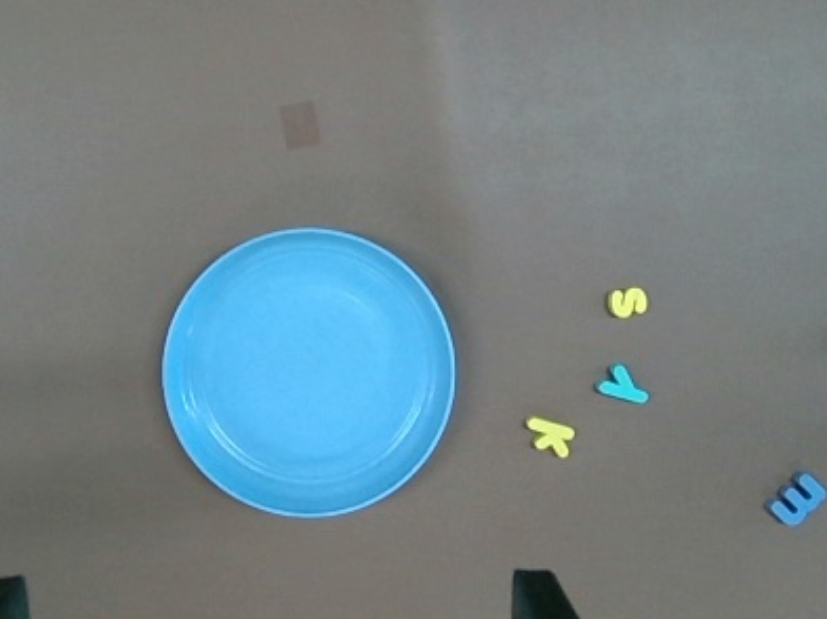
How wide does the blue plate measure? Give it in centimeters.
Maybe 19.7cm.
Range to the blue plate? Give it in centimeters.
Somewhere near 56.7cm.
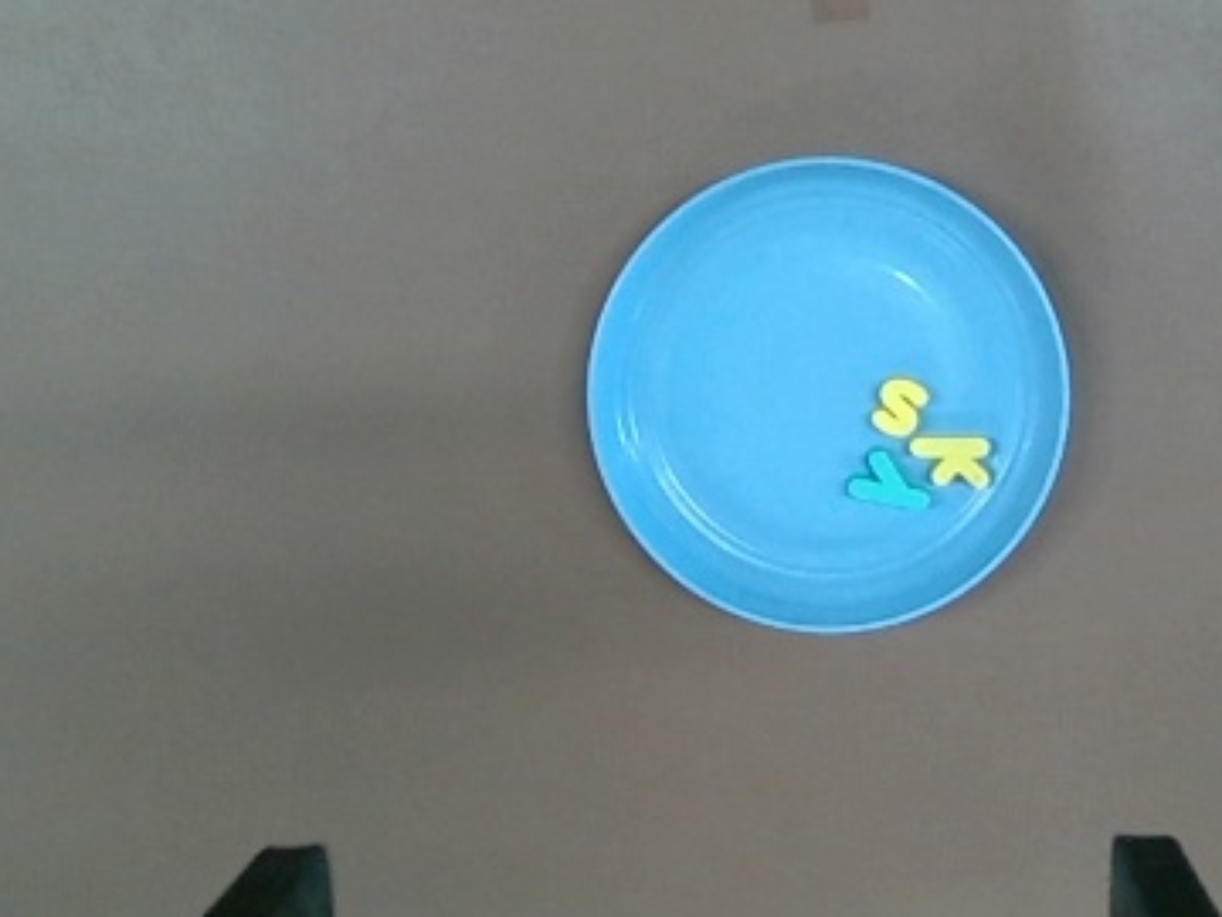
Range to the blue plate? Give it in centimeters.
Somewhere near 55.6cm.
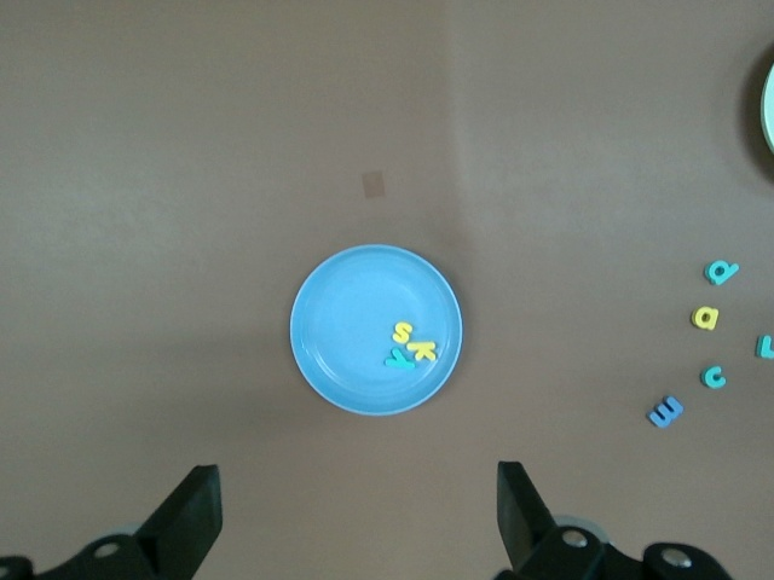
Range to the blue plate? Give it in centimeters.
Somewhere near 55.4cm.
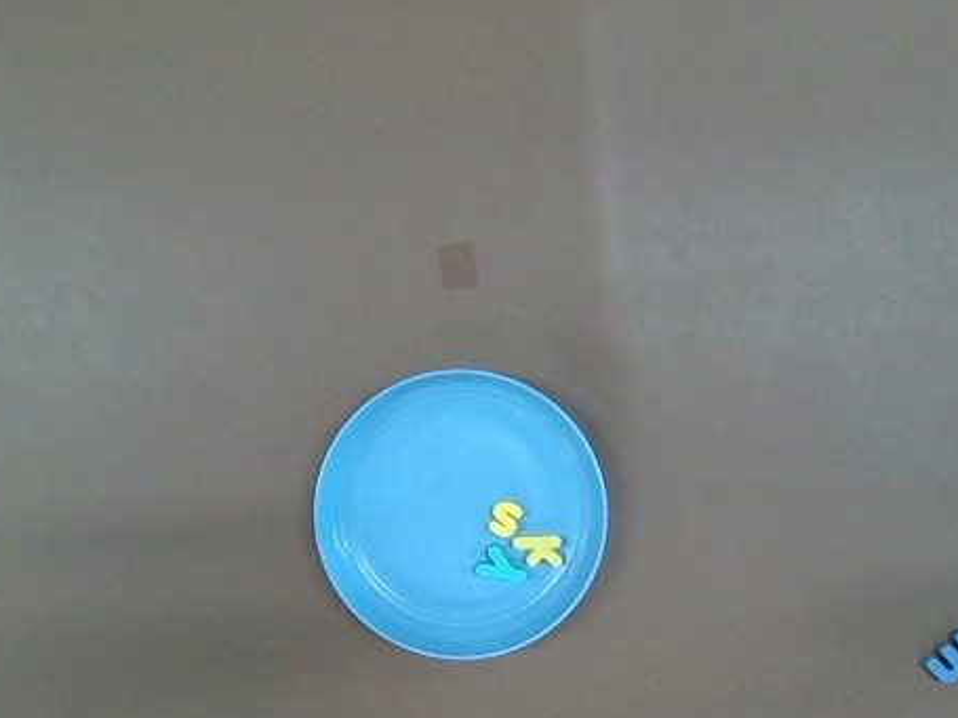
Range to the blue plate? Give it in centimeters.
Somewhere near 56.6cm.
